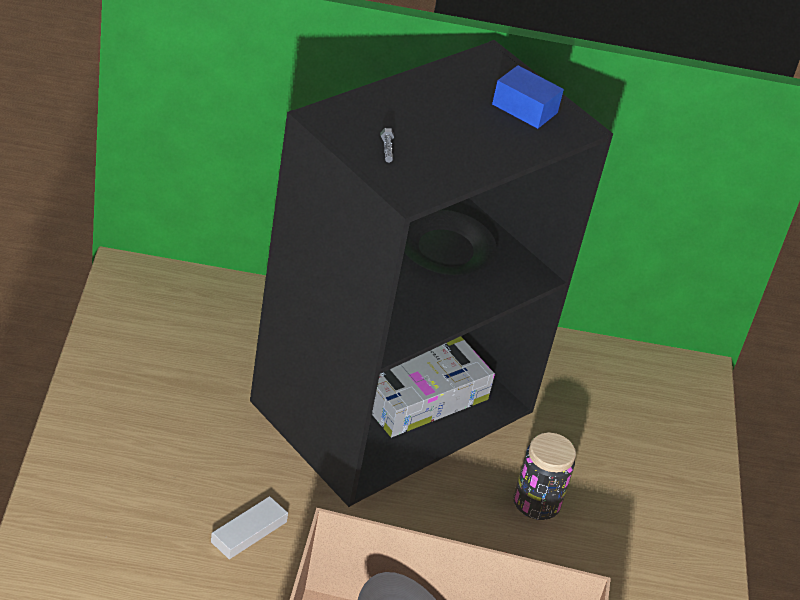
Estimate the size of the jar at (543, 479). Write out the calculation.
Actual size ≈ 13.1 cm
Opposite edges: (533, 517), (557, 434)
Size in the image = √((557 − 533)² + (517 − 434)²) = 86 px
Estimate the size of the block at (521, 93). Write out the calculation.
Actual size ≈ 9.5 cm
Opposite edges: (497, 81), (557, 112)
Size in the image = √((557 − 497)² + (112 − 81)²) = 68 px
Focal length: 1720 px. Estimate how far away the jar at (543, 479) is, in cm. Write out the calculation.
Distance = focal length × actual size ÷ size in the image = 1720 × 13.1 ÷ 86 = 262.0 cm
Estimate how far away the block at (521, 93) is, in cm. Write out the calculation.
Distance = focal length × actual size ÷ size in the image = 1720 × 9.5 ÷ 68 = 240.3 cm
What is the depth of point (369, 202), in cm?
220.4
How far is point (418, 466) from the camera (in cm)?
258.9
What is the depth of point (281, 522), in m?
2.47
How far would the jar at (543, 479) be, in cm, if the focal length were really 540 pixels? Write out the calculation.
Distance = focal length × actual size ÷ size in the image = 540 × 13.1 ÷ 86 = 82.3 cm
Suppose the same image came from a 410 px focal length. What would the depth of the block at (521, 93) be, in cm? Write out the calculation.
Distance = focal length × actual size ÷ size in the image = 410 × 9.5 ÷ 68 = 57.3 cm
